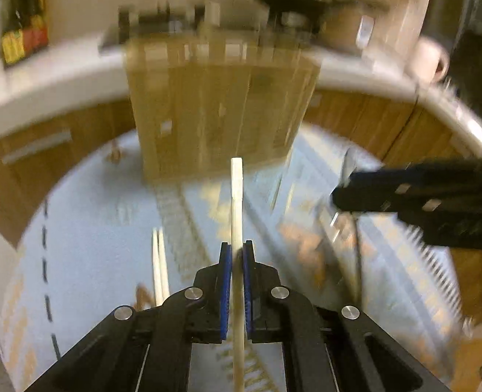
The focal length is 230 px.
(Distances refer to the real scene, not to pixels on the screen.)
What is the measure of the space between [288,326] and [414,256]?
26.8cm

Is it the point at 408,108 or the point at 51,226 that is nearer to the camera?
the point at 51,226

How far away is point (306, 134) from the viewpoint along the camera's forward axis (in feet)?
1.133

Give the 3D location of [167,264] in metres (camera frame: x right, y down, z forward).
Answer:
(-0.065, 0.060, 0.185)

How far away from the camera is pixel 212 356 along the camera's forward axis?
0.460 feet

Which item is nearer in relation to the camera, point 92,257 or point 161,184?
point 92,257

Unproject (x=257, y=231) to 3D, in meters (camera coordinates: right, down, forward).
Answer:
(0.017, 0.035, 0.221)

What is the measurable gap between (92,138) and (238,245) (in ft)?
0.972

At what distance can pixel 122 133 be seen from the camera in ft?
1.003

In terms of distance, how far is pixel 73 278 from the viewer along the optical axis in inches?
6.11

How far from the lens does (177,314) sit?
65mm

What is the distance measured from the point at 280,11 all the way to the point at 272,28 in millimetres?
66

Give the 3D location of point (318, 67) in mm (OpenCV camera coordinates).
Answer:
(76, -125, 184)

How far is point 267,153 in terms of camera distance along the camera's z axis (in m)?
0.257

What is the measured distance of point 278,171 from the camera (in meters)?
0.280

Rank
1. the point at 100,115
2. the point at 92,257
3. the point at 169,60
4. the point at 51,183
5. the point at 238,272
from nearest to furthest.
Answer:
the point at 238,272 < the point at 169,60 < the point at 92,257 < the point at 100,115 < the point at 51,183

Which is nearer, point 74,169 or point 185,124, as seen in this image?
point 185,124

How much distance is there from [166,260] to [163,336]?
140mm

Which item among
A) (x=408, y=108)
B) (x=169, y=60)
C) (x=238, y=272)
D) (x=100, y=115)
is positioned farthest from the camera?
(x=408, y=108)

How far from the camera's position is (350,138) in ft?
2.052

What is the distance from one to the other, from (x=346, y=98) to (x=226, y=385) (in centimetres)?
58.8

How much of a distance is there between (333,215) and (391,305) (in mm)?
127

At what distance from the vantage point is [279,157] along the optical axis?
276 mm
